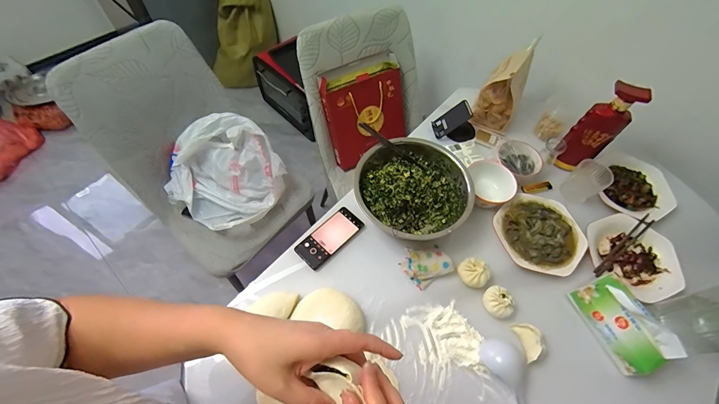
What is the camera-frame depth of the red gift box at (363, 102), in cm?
111.6
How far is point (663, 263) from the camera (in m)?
0.73
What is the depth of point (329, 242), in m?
0.74
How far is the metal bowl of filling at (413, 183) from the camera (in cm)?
75.4
